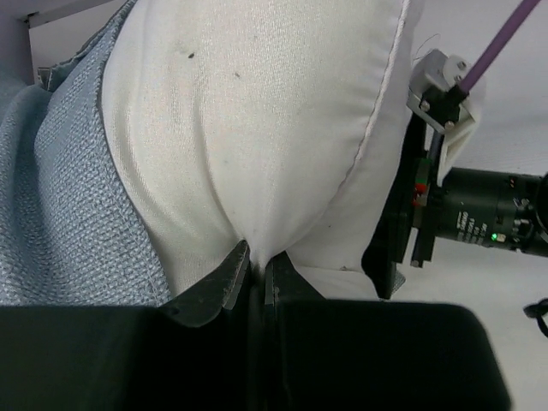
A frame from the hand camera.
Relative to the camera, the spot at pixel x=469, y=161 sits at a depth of 37.5 cm.
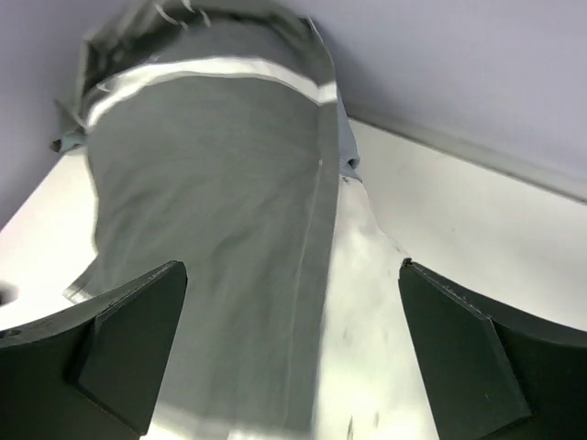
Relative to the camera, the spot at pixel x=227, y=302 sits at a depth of 27.3 cm.
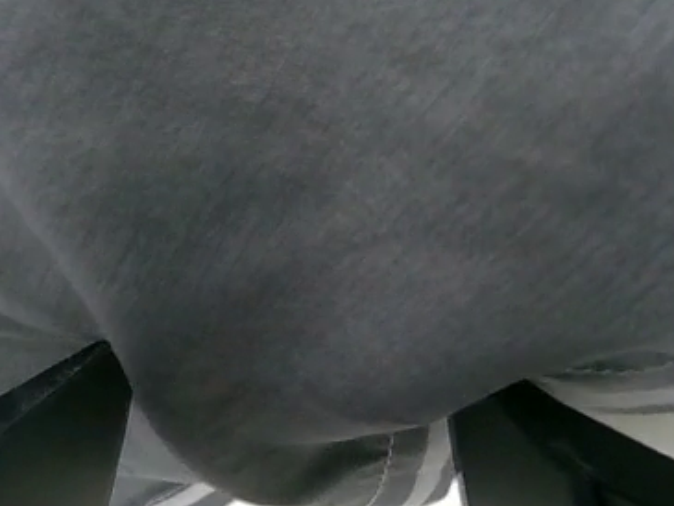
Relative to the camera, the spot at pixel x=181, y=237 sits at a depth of 12.0 cm.
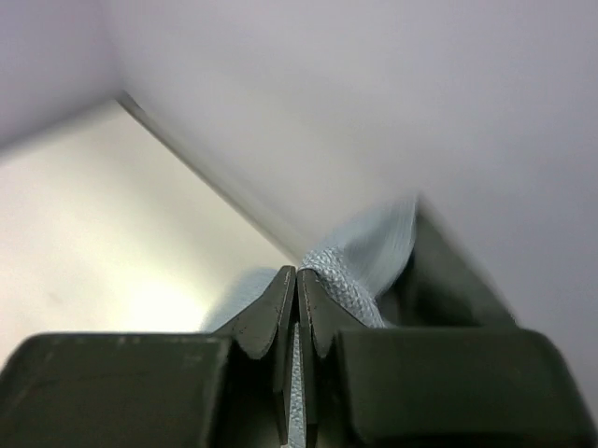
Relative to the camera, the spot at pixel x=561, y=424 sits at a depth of 2.7 cm.
